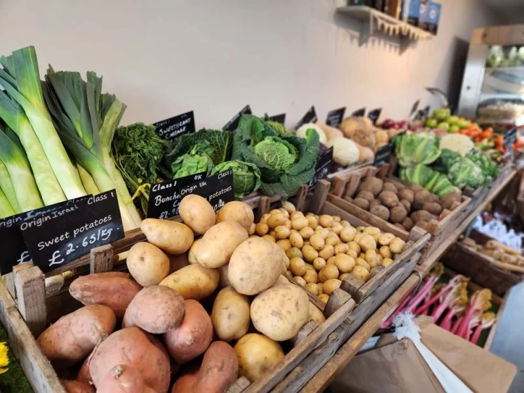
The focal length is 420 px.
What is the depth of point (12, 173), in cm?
84.9
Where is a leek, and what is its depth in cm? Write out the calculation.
Pixel: (86, 126)
Edge pixels: (63, 71), (130, 228)
Span in pixels = sqrt((130 - 63)^2 + (228 - 71)^2) = 171 px
Physical span ≈ 38.1 cm
Depth = focal length * physical span / span in pixels = 420 * 38.1 / 171 = 93.6 cm
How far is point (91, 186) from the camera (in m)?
0.924
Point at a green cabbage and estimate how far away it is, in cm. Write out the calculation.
Pixel: (276, 154)
Edge pixels: (236, 130), (312, 177)
Span in pixels = sqrt((312 - 236)^2 + (177 - 130)^2) = 89 px
Physical span ≈ 24.7 cm
Depth = focal length * physical span / span in pixels = 420 * 24.7 / 89 = 116.6 cm
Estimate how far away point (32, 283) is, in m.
0.667
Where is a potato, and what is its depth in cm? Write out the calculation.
Pixel: (76, 335)
Edge pixels: (44, 354), (112, 312)
Span in pixels = sqrt((112 - 44)^2 + (354 - 312)^2) = 80 px
Physical span ≈ 12.8 cm
Depth = focal length * physical span / span in pixels = 420 * 12.8 / 80 = 67.2 cm
